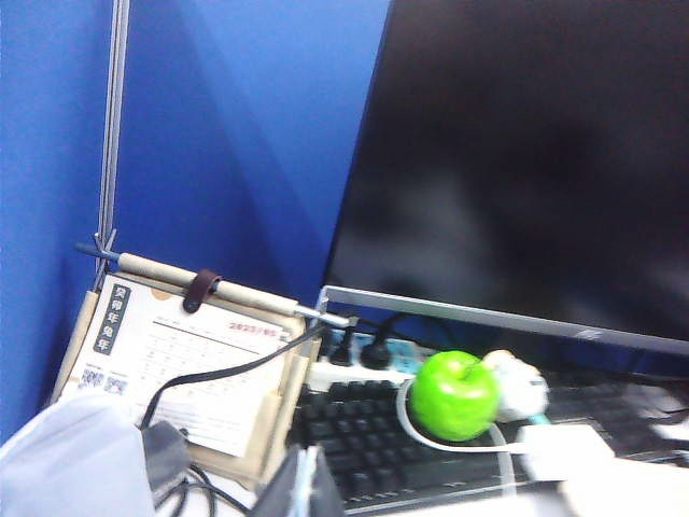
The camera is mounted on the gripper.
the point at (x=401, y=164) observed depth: 0.44 m
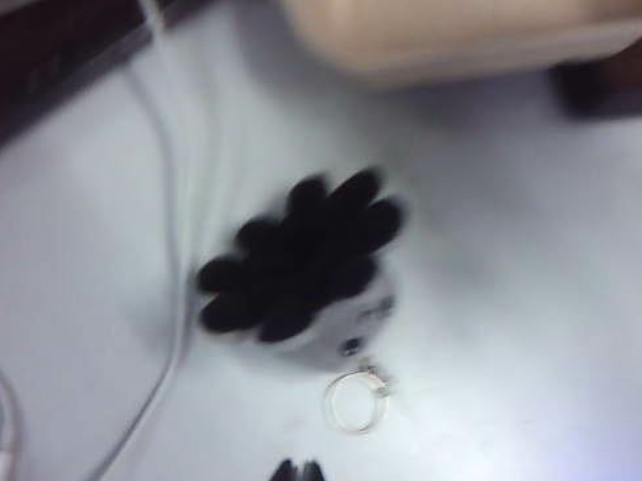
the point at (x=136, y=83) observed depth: 0.28 m
